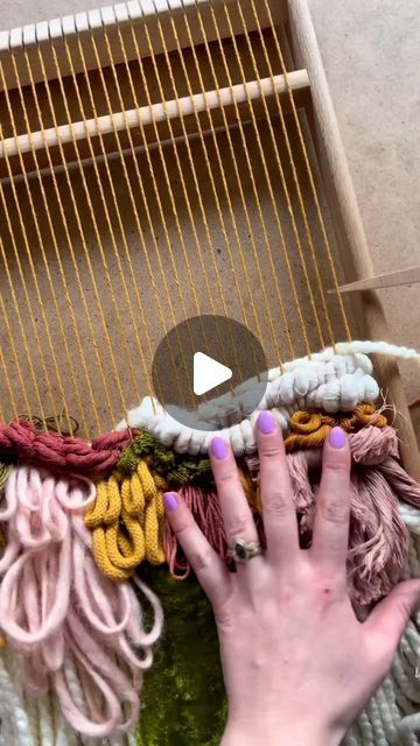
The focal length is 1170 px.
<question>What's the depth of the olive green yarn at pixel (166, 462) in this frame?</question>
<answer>611 mm.</answer>
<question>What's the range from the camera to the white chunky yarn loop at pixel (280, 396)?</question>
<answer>612 mm.</answer>
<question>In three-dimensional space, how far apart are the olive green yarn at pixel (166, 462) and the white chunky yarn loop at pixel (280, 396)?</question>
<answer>69 mm.</answer>
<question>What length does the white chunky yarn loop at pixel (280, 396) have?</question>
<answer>161 mm.</answer>
